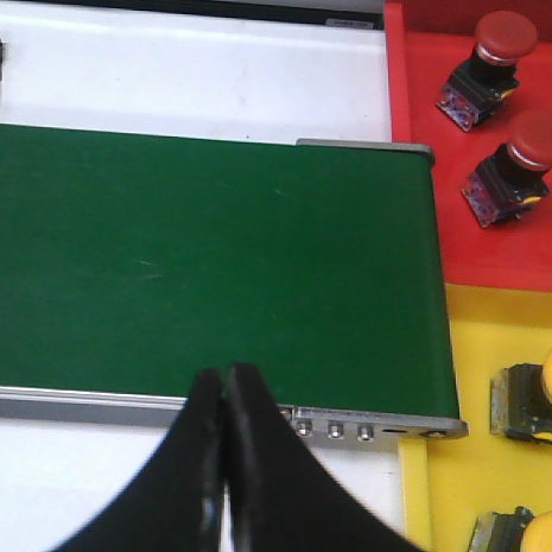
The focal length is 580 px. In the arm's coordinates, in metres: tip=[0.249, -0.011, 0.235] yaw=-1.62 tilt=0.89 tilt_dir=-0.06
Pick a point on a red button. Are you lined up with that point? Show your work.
Red button: pixel (506, 35)
Spot straight below the gripper: (238, 513)
Gap right in the picture ~ 0.173 m
Gap up in the picture ~ 0.267 m
Picture right, in the arm's axes = (cos(yaw), sin(yaw)) = (cos(-1.62), sin(-1.62)) = (-0.049, -0.999)
Picture up, in the arm's axes = (-sin(yaw), cos(yaw)) = (0.999, -0.049)
Move = gap right * picture right + gap up * picture up = 0.173 * (-0.049, -0.999) + 0.267 * (0.999, -0.049) = (0.258, -0.186) m
Goal = tip + move = (0.249, -0.011) + (0.258, -0.186) = (0.507, -0.197) m
Distance to move = sqrt(0.258**2 + (-0.186)**2) = 0.318 m
Lined up (within 0.02 m)? 0.318 >= 0.02, so no
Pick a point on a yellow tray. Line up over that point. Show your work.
Yellow tray: pixel (458, 480)
Spot straight below the gripper: (238, 513)
Gap right in the picture ~ 0.119 m
Gap up in the picture ~ 0.023 m
Picture right, in the arm's axes = (cos(yaw), sin(yaw)) = (cos(-1.62), sin(-1.62)) = (-0.049, -0.999)
Picture up, in the arm's axes = (-sin(yaw), cos(yaw)) = (0.999, -0.049)
Move = gap right * picture right + gap up * picture up = 0.119 * (-0.049, -0.999) + 0.023 * (0.999, -0.049) = (0.017, -0.120) m
Goal = tip + move = (0.249, -0.011) + (0.017, -0.120) = (0.266, -0.131) m
Distance to move = sqrt(0.017**2 + (-0.120)**2) = 0.121 m
Lined up to begin with (within 0.02 m)? 0.121 >= 0.02, so no
